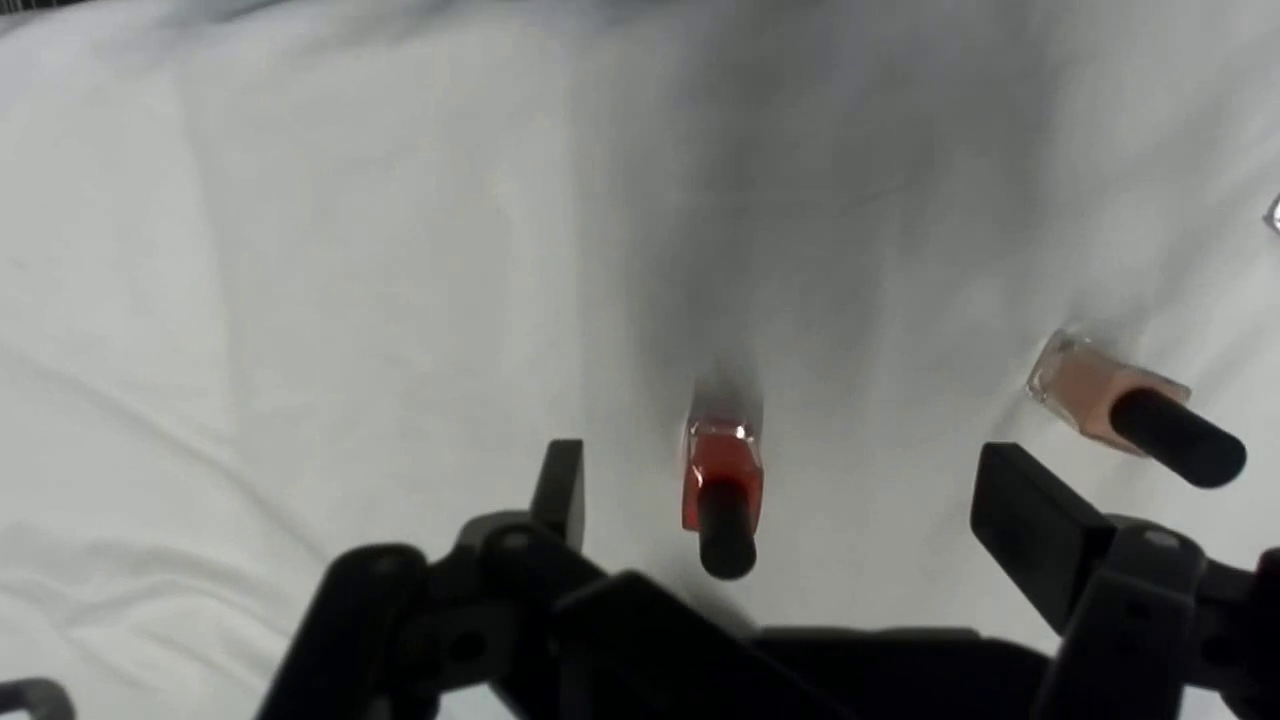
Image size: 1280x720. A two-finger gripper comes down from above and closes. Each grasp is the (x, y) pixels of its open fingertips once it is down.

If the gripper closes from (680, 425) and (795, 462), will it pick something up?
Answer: No

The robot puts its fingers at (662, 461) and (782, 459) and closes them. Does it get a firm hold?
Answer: No

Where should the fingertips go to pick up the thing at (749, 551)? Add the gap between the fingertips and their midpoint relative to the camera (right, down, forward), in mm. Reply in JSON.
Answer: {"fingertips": [[663, 502], [781, 501]], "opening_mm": 40, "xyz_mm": [27, 47, 251]}

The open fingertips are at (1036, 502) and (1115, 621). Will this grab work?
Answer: No

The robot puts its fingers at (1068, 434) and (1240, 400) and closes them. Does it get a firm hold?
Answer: Yes

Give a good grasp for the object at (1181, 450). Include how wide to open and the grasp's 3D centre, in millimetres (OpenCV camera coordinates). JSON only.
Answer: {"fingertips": [[1114, 339], [1192, 499]], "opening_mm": 64, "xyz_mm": [162, 18, 233]}

